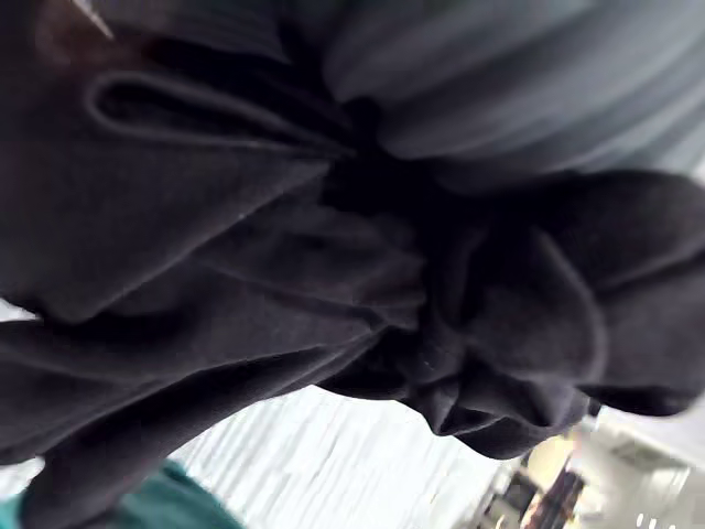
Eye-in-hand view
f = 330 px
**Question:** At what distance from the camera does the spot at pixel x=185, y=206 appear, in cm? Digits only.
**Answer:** 6.5

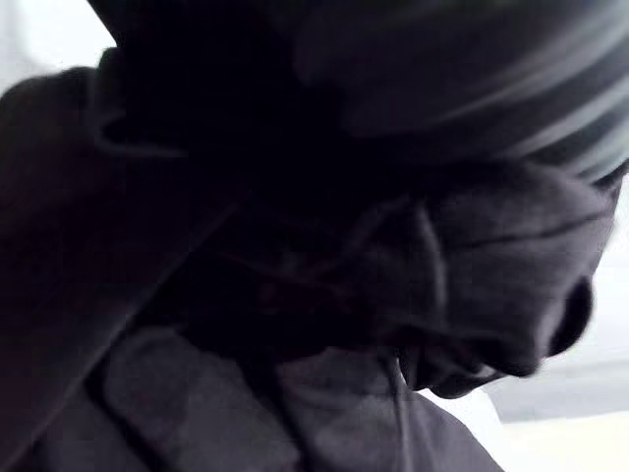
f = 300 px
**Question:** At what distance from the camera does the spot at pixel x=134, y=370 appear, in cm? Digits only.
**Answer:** 8.2

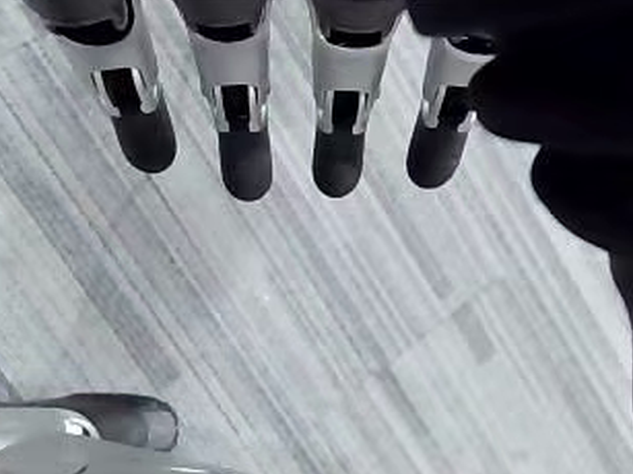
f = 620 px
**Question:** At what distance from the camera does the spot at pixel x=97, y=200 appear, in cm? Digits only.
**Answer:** 55.9

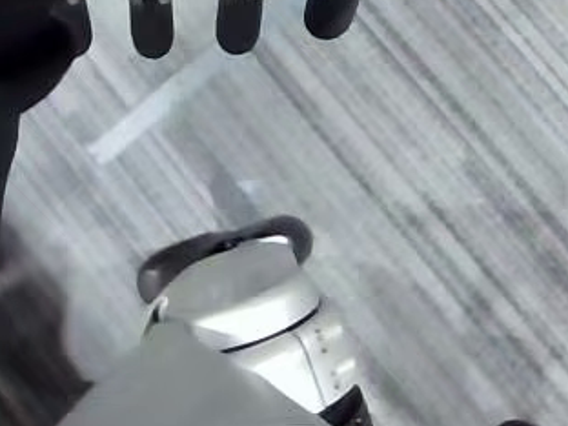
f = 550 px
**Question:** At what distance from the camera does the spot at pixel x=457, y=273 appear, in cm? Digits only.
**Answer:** 59.0

